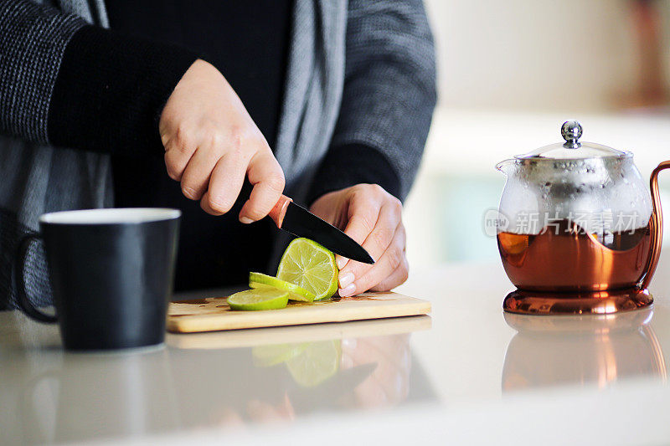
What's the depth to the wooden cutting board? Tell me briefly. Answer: I'd say 823 mm.
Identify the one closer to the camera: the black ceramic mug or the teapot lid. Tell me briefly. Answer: The black ceramic mug is closer.
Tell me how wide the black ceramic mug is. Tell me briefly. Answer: That'd be about 91 mm.
